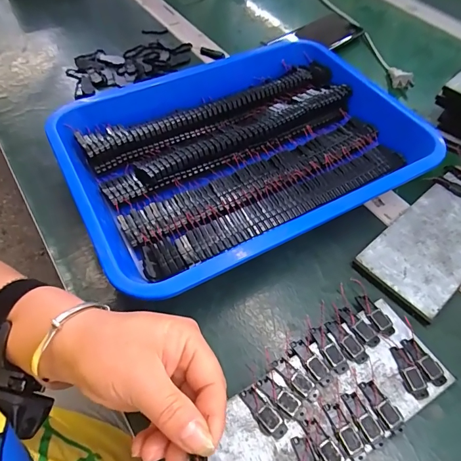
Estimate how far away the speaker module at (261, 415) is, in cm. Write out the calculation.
Endpoints: (246, 389), (281, 437)
Actual span ~ 4.3 cm
Apparent span = sqrt((281 - 246)**2 + (437 - 389)**2) = 59 px
Focal length ~ 370 px
Depth = focal length * actual span / apparent span = 370 * 4.3 / 59 = 27.0 cm
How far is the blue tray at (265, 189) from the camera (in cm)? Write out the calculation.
Endpoints: (109, 282), (435, 127)
Actual span ~ 39.1 cm
Apparent span = sqrt((435 - 109)**2 + (282 - 127)**2) = 361 px
Depth = focal length * actual span / apparent span = 370 * 39.1 / 361 = 40.1 cm
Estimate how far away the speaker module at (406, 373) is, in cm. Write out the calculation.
Endpoints: (394, 346), (421, 399)
Actual span ~ 4.6 cm
Apparent span = sqrt((421 - 394)**2 + (399 - 346)**2) = 59 px
Depth = focal length * actual span / apparent span = 370 * 4.6 / 59 = 28.8 cm
